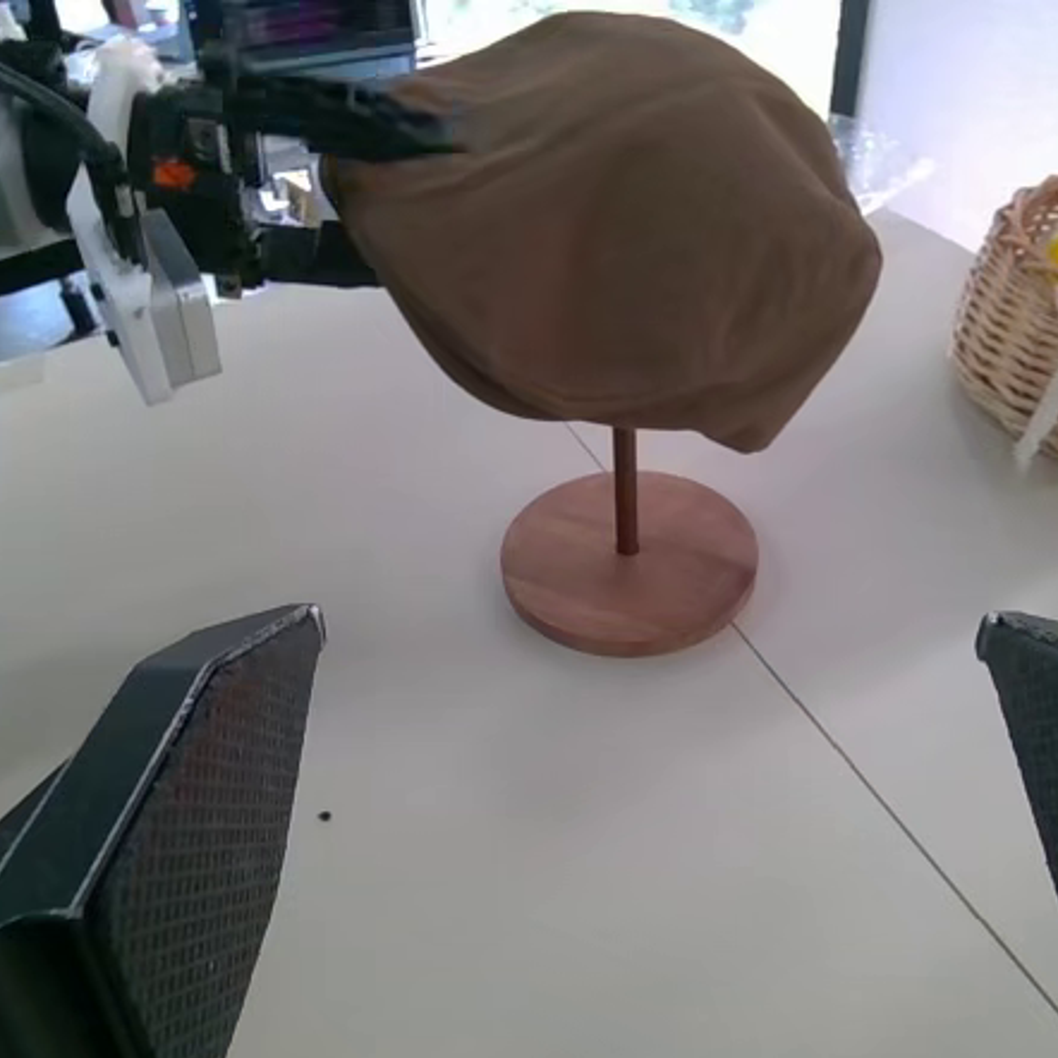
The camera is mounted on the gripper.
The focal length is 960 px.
Q: would the cap be more than 450 mm across
Reply YES or NO.
A: NO.
Q: What distance is the cap from the camera at? Give it in millimeters.
A: It's about 329 mm away.
